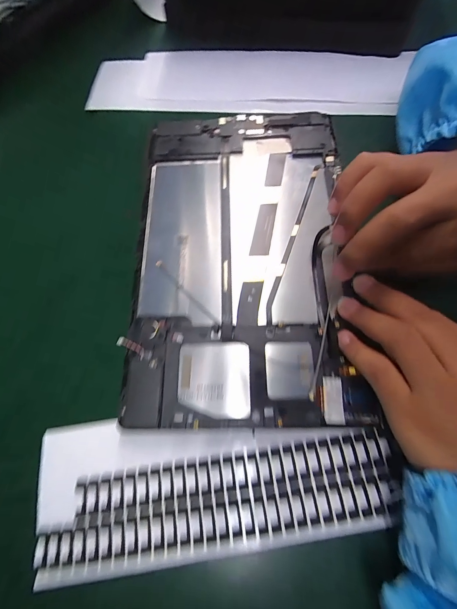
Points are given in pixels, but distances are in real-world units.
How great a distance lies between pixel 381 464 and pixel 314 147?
22.4cm

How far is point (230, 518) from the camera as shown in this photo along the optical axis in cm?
16.4

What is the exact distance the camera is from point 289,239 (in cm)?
21.0

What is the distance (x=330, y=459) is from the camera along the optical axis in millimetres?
172

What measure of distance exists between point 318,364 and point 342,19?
0.338 meters

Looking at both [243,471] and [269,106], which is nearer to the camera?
[243,471]

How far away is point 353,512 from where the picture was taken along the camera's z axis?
16.2cm

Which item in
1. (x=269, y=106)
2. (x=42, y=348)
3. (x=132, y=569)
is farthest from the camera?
(x=42, y=348)

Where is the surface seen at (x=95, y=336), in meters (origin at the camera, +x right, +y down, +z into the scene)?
(-0.271, 0.064, 0.617)

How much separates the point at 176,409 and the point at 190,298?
6.8cm

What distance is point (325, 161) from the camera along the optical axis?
0.233m

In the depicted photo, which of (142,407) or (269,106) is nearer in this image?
(142,407)

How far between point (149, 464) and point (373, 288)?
167 millimetres

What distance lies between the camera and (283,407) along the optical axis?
172mm

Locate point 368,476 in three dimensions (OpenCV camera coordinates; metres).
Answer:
(0.078, 0.095, 0.168)

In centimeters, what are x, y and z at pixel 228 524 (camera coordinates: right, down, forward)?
(0.0, 11.8, 16.3)

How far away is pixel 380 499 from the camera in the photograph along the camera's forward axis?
0.164 m

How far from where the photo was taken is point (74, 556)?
0.163 meters

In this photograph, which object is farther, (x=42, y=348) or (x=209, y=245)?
(x=42, y=348)

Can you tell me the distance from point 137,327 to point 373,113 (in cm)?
27.2

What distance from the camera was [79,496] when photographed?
17.2 cm

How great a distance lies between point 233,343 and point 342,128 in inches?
9.07

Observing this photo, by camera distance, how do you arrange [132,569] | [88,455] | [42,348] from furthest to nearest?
[42,348], [88,455], [132,569]
